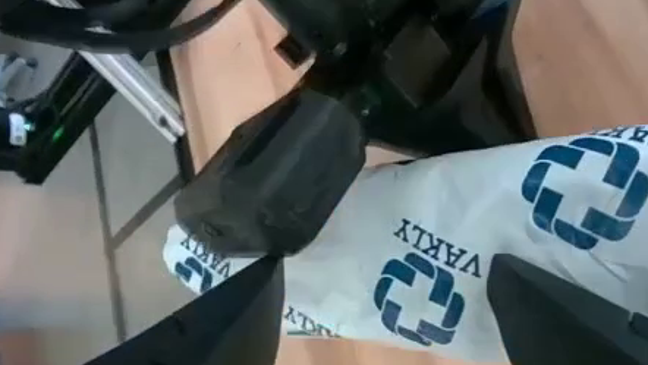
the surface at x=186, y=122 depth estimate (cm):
39
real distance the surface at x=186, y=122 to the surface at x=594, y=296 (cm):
35
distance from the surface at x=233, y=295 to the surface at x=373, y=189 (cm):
6
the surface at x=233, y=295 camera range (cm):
8
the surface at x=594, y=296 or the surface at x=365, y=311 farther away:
surface at x=365, y=311
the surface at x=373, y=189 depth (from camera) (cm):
13
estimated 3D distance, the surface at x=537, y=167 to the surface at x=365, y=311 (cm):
6
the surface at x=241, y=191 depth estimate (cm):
9
